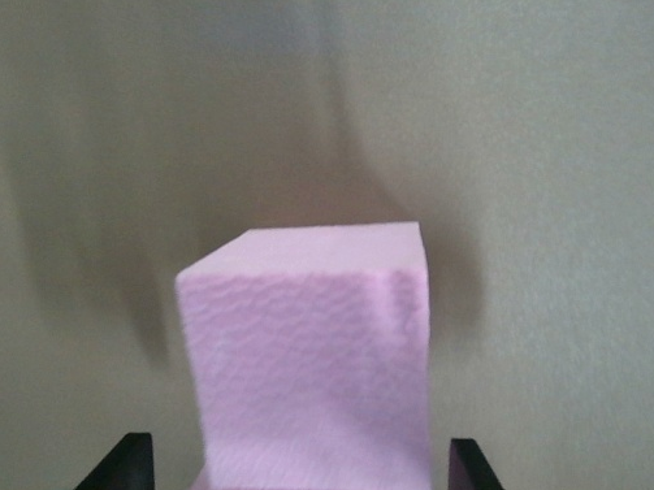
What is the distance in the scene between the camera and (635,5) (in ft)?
0.467

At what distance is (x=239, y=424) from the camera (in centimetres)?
12.1

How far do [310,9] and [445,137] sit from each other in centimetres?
5.7

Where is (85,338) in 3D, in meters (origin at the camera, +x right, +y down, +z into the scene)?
(-0.094, 0.037, 0.196)

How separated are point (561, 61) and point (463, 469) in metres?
0.119

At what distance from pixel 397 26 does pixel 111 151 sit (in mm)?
104

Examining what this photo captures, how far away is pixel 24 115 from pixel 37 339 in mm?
86

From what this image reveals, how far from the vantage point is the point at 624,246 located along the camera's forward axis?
0.155 m

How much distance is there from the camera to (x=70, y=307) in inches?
7.63

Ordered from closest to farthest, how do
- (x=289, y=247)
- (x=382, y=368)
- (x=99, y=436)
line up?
(x=382, y=368) < (x=289, y=247) < (x=99, y=436)

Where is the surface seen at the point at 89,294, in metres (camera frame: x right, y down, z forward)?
(-0.090, 0.019, 0.191)

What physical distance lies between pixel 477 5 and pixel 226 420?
0.442 feet

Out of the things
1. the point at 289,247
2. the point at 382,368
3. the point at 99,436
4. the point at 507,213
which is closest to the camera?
the point at 382,368

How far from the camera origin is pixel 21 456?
0.214m

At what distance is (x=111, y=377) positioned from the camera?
0.198 meters

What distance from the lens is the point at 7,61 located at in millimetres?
177

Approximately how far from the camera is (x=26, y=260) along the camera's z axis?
7.58 inches

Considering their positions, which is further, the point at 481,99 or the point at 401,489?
the point at 481,99

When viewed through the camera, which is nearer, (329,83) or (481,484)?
(481,484)

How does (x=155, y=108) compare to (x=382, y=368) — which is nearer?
(x=382, y=368)

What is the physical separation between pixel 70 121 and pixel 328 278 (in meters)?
0.123

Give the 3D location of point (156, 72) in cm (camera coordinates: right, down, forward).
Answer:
(-5.6, -5.7, 16.9)

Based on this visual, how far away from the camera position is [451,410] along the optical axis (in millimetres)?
176
